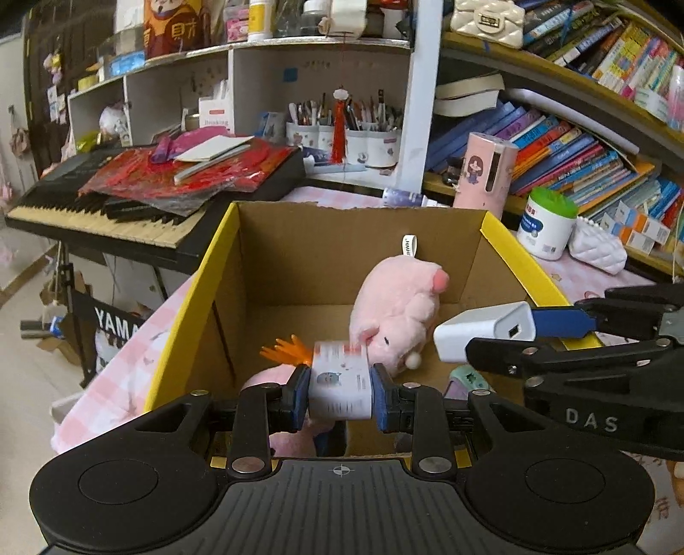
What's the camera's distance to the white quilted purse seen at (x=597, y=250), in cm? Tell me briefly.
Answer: Roughly 41.9 cm.
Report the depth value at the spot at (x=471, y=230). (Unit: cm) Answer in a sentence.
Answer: I'd estimate 28.1 cm.
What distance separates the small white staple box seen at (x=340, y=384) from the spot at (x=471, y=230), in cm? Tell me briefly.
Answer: Best guess: 21.6 cm.
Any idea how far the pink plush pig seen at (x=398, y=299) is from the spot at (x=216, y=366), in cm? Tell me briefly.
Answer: Around 14.4 cm.
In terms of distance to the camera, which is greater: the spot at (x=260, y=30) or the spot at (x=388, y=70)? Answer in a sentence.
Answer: The farther one is the spot at (x=388, y=70).
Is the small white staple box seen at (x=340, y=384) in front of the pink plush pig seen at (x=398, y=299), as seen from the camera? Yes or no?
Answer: Yes
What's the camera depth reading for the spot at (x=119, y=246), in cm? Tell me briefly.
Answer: Depth: 42.2 cm.
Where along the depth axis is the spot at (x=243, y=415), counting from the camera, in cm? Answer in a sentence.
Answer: Its depth is about 8.1 cm.
